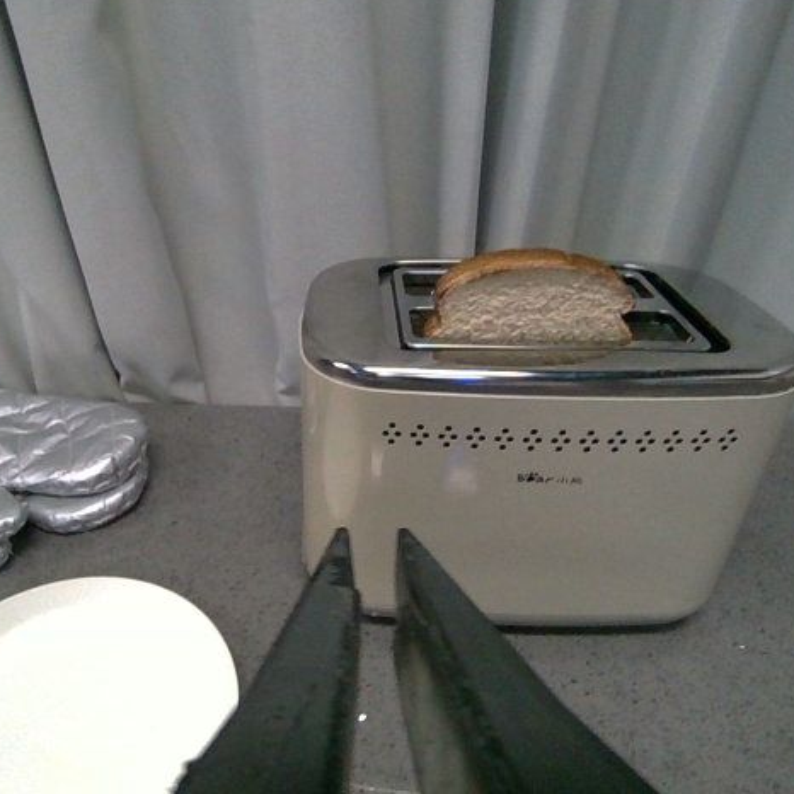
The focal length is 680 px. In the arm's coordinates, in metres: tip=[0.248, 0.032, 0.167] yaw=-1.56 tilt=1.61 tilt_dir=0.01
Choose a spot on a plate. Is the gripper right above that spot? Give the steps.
Plate: pixel (53, 694)
Spot straight below the gripper: below the image
Gap right in the image: about -0.155 m
Gap up in the image: about 0.177 m
Image right, in the arm's axes = (cos(yaw), sin(yaw)) = (cos(-1.56), sin(-1.56)) = (0.011, -1.000)
Image up, in the arm's axes = (-sin(yaw), cos(yaw)) = (1.000, 0.011)
Move = gap right * image right + gap up * image up = -0.155 * (0.011, -1.000) + 0.177 * (1.000, 0.011) = (0.175, 0.157) m
New position = tip + move = (0.248, 0.032) + (0.175, 0.157) = (0.423, 0.189) m
Length of the move = sqrt(0.175^2 + 0.157^2) = 0.235 m
Lined up (within 0.02 m)? 0.235 >= 0.02, so no
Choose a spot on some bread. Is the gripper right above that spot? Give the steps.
Bread: pixel (534, 302)
Spot straight below the gripper: below the image
Gap right in the image: about 0.104 m
Gap up in the image: about 0.235 m
Image right, in the arm's axes = (cos(yaw), sin(yaw)) = (cos(-1.56), sin(-1.56)) = (0.011, -1.000)
Image up, in the arm's axes = (-sin(yaw), cos(yaw)) = (1.000, 0.011)
Move = gap right * image right + gap up * image up = 0.104 * (0.011, -1.000) + 0.235 * (1.000, 0.011) = (0.236, -0.101) m
New position = tip + move = (0.248, 0.032) + (0.236, -0.101) = (0.484, -0.069) m
Length of the move = sqrt(0.236^2 + (-0.101)^2) = 0.257 m
Lined up (within 0.02 m)? 0.257 >= 0.02, so no
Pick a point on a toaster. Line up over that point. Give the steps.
Toaster: pixel (547, 471)
Spot straight below the gripper: below the image
Gap right in the image: about 0.111 m
Gap up in the image: about 0.204 m
Image right, in the arm's axes = (cos(yaw), sin(yaw)) = (cos(-1.56), sin(-1.56)) = (0.011, -1.000)
Image up, in the arm's axes = (-sin(yaw), cos(yaw)) = (1.000, 0.011)
Move = gap right * image right + gap up * image up = 0.111 * (0.011, -1.000) + 0.204 * (1.000, 0.011) = (0.205, -0.109) m
New position = tip + move = (0.248, 0.032) + (0.205, -0.109) = (0.453, -0.077) m
Length of the move = sqrt(0.205^2 + (-0.109)^2) = 0.232 m
Lined up already (within 0.02 m)? 0.232 >= 0.02, so no
